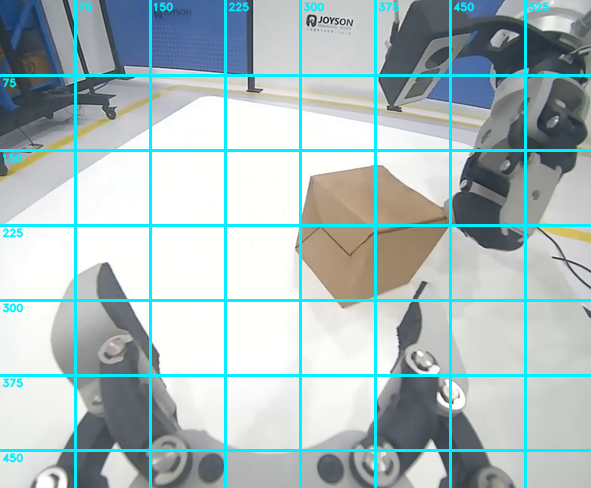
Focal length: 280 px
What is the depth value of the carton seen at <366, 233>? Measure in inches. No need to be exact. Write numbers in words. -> Eight inches.
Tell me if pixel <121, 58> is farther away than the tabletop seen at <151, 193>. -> Yes.
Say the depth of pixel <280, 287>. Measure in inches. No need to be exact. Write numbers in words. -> Ten inches.
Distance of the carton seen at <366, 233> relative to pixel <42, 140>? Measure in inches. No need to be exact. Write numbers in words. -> One hundred inches.
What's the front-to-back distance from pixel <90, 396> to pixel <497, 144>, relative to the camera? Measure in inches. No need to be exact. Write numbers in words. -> Six inches.
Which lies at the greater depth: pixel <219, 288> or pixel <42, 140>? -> Pixel <42, 140>.
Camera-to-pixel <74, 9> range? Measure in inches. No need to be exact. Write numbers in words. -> Ninety-three inches.
